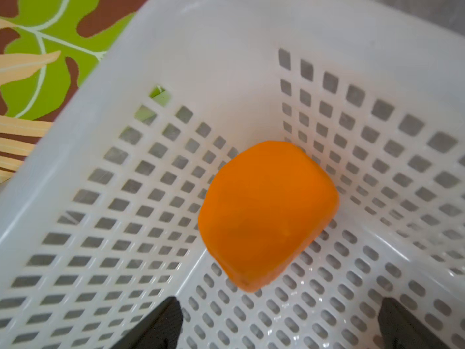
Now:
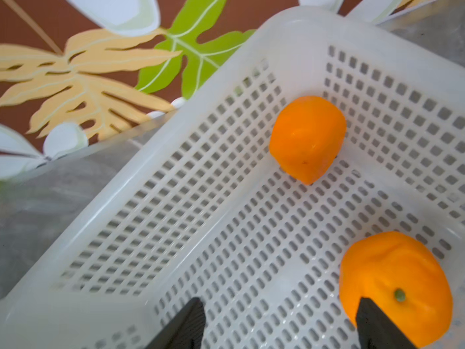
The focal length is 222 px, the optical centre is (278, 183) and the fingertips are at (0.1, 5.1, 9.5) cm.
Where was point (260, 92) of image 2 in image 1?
[169, 142]
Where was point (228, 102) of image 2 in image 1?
[114, 159]
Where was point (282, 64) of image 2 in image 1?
[197, 89]
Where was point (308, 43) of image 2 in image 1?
[239, 44]
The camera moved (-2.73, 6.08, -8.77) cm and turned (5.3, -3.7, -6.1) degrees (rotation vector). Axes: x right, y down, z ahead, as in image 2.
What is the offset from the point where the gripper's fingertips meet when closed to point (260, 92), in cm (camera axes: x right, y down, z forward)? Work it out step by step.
In image 1: (169, 142)
Lens distortion: small
Without the rotation = (169, 142) rotated by (-5.3, 3.7, 6.1) degrees = (191, 154)
Parallax in x = 191 − 260 = -69 px
Pixels from centre = 191 − 278 = -87 px
Depth = (focal length × move right − pixels from centre × move ahead) ÷ parallax = (222 × (-2.73) − (-87) × (-8.77)) ÷ (-69) = (-606.06 − 762.99) ÷ (-69) = -1369.05 ÷ (-69) = 19.8 cm
Right of the camera ≈ -1.6 cm
Down from the camera ≈ -7.6 cm
From the fingertips = (right, down, depth) − fingertips = (-1.6, -7.6, 19.8) − (0.1, 5.1, 9.5) = (-1.7, -12.7, 10.3) cm
Between the fingers? no
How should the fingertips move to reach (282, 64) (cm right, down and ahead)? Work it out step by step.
In image 1: (197, 89)
Lens distortion: small
Without the rotation = (197, 89) rotated by (-5.3, 3.7, 6.1) degrees = (224, 107)
Parallax in x = 224 − 282 = -58 px
Pixels from centre = 224 − 278 = -54 px
Depth = (focal length × move right − pixels from centre × move ahead) ÷ parallax = (222 × (-2.73) − (-54) × (-8.77)) ÷ (-58) = (-606.06 − 473.58) ÷ (-58) = -1079.64 ÷ (-58) = 18.6 cm
Right of the camera ≈ 0.4 cm
Down from the camera ≈ -9.3 cm
From the fingertips = (right, down, depth) − fingertips = (0.4, -9.3, 18.6) − (0.1, 5.1, 9.5) = (0.3, -14.4, 9.1) cm
Between the fingers? no
